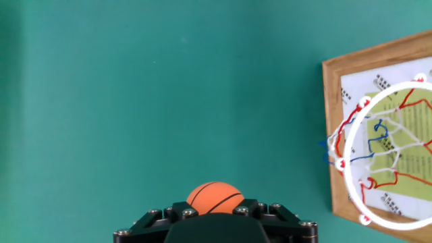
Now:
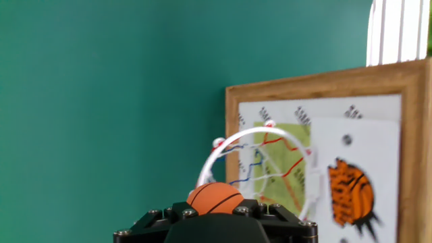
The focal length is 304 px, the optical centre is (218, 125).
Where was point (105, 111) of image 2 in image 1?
[197, 97]
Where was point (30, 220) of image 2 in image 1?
[129, 213]
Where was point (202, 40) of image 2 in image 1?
[292, 15]
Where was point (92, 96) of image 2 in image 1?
[183, 83]
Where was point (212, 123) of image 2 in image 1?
[308, 105]
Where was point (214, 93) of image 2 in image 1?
[309, 70]
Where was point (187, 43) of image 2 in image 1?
[277, 19]
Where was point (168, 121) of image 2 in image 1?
[261, 104]
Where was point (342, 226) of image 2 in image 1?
out of view
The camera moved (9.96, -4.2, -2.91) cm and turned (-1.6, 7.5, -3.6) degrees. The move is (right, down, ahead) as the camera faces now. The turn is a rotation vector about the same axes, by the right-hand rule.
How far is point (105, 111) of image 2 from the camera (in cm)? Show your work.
In image 1: (197, 97)
Lens distortion: small
Without the rotation = (197, 97) rotated by (1.6, -7.5, 3.6) degrees = (158, 85)
Disparity in x = 158 − 105 = 53 px
Pixels from centre = 158 − 218 = -60 px
Depth = (focal length × move right − pixels from centre × move ahead) / disparity = (304 × 9.96 − (-60) × (-2.91)) / 53 = (3027.84 − 174.6) / 53 = 2853.24 / 53 = 53.8 cm
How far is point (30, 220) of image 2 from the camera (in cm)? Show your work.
In image 1: (129, 213)
Lens distortion: small
Without the rotation = (129, 213) rotated by (1.6, -7.5, 3.6) degrees = (79, 201)
Disparity in x = 79 − 30 = 49 px
Pixels from centre = 79 − 218 = -139 px
Depth = (focal length × move right − pixels from centre × move ahead) / disparity = (304 × 9.96 − (-139) × (-2.91)) / 49 = (3027.84 − 404.49) / 49 = 2623.35 / 49 = 53.5 cm
